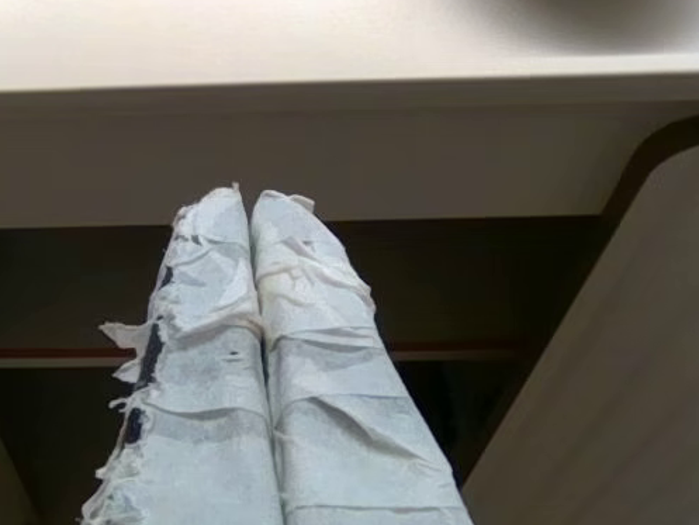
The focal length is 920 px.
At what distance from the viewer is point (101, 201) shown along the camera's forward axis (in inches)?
15.98

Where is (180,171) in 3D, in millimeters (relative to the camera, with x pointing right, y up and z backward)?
(-74, 40, -392)

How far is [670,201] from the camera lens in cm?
44.9

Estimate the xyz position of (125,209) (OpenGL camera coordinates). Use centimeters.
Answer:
(-10.4, 2.5, -41.2)

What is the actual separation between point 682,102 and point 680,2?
1.63 inches

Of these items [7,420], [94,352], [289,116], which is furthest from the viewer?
[7,420]

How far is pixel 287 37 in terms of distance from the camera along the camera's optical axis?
0.370 metres

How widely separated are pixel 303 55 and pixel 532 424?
372 millimetres

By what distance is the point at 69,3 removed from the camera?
0.368 meters

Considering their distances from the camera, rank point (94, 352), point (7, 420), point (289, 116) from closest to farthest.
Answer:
point (289, 116)
point (94, 352)
point (7, 420)

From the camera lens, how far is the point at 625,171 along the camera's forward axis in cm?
44.6

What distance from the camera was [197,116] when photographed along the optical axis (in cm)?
36.6

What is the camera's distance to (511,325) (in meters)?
0.640

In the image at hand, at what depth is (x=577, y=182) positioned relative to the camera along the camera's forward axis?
1.479 feet

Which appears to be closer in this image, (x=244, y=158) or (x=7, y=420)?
(x=244, y=158)

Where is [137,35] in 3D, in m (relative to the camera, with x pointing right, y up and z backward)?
(-0.086, 0.091, -0.361)

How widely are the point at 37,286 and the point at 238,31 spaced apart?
0.470 metres

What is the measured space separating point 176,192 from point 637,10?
0.205 m

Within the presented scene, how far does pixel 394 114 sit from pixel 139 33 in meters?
0.109

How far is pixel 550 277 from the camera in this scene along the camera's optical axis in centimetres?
58.8
